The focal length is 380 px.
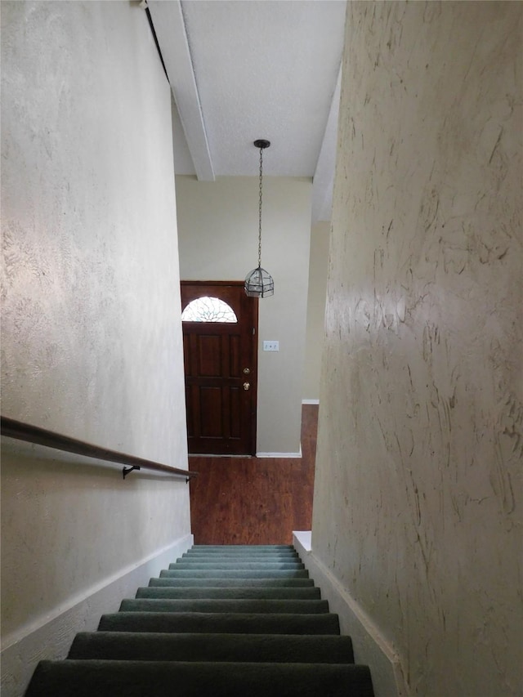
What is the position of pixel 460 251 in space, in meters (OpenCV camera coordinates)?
(0.32, -0.16, 0.61)

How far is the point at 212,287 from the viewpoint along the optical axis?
439cm

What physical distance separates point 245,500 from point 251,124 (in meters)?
3.49

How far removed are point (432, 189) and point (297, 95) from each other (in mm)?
2433

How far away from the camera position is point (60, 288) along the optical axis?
3.54ft

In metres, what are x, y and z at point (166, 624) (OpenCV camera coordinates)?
(-0.33, 0.96, 1.32)

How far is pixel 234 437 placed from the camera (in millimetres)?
4754

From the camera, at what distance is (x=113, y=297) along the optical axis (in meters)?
1.50

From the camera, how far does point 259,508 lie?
379 centimetres

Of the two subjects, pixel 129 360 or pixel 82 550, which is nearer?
pixel 82 550

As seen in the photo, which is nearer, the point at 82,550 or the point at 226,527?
the point at 82,550

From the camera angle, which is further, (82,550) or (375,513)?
(82,550)

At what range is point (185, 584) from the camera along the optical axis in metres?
1.86

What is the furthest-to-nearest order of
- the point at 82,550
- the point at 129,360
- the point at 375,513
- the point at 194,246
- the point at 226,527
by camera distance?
1. the point at 194,246
2. the point at 226,527
3. the point at 129,360
4. the point at 82,550
5. the point at 375,513

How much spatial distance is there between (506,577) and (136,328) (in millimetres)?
1632

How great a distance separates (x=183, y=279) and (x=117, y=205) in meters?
2.86

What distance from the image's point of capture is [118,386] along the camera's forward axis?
5.08ft

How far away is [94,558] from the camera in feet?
4.31

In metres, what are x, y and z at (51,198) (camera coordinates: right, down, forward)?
(-0.57, -0.40, 1.02)

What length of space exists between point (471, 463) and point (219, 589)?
1.55 meters

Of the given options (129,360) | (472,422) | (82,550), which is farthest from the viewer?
(129,360)

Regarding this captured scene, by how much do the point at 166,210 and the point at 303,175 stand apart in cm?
227

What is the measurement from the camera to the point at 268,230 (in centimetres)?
423
